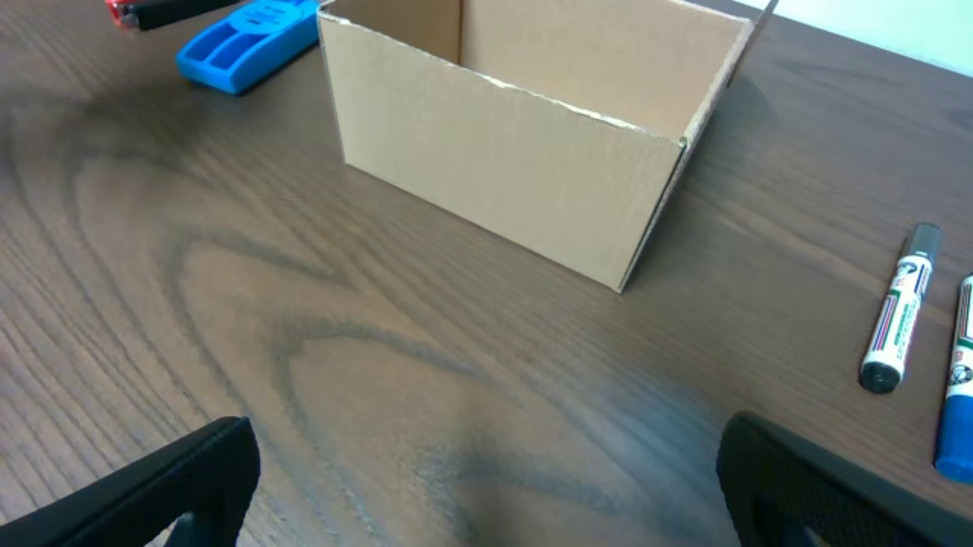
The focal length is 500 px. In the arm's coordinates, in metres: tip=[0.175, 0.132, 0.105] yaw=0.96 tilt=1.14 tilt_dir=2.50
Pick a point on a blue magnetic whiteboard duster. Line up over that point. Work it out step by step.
Blue magnetic whiteboard duster: at (259, 38)
Going straight down, the gripper lands: below the picture
Error right in the picture ≈ -0.165 m
Error up in the picture ≈ 0.337 m
Picture right, in the arm's axes = (cos(yaw), sin(yaw)) = (cos(0.96), sin(0.96)) = (0.574, 0.819)
Picture up, in the arm's axes = (-sin(yaw), cos(yaw)) = (-0.819, 0.574)
Move = error right × picture right + error up × picture up = -0.165 × (0.574, 0.819) + 0.337 × (-0.819, 0.574) = (-0.371, 0.058) m
New position = tip + move = (0.175, 0.132) + (-0.371, 0.058) = (-0.196, 0.190) m
Length of the move = √((-0.371)² + 0.058²) = 0.376 m
Lined up before moving (within 0.02 m)? 0.376 ≥ 0.02, so no
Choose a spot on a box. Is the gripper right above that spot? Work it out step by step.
Box: at (525, 105)
Going straight down, the gripper lands: below the picture
Error right in the picture ≈ 0.020 m
Error up in the picture ≈ 0.160 m
Picture right, in the arm's axes = (cos(yaw), sin(yaw)) = (cos(0.96), sin(0.96)) = (0.574, 0.819)
Picture up, in the arm's axes = (-sin(yaw), cos(yaw)) = (-0.819, 0.574)
Move = error right × picture right + error up × picture up = 0.020 × (0.574, 0.819) + 0.160 × (-0.819, 0.574) = (-0.120, 0.108) m
New position = tip + move = (0.175, 0.132) + (-0.120, 0.108) = (0.055, 0.240) m
Length of the move = √((-0.120)² + 0.108²) = 0.161 m
Lined up (within 0.02 m)? 0.161 ≥ 0.02, so no
